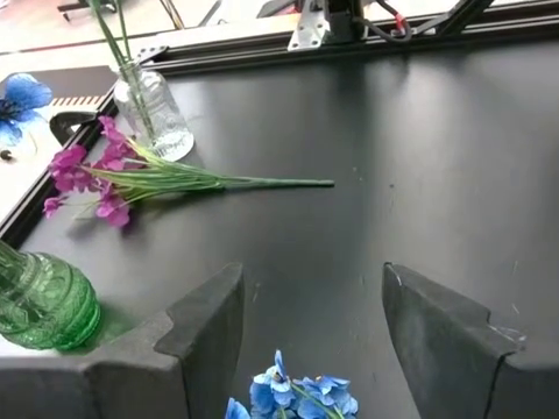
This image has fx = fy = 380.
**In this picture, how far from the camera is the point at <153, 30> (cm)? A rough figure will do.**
About 307 cm.

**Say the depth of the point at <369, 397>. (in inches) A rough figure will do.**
It's roughly 10 in from the lens.

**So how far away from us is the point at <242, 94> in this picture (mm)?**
The camera is 553 mm from the point at <242, 94>.

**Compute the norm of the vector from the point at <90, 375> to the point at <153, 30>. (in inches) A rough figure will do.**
About 139 in.

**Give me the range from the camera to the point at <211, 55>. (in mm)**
I'd estimate 661 mm.

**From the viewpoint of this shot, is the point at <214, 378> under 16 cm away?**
yes

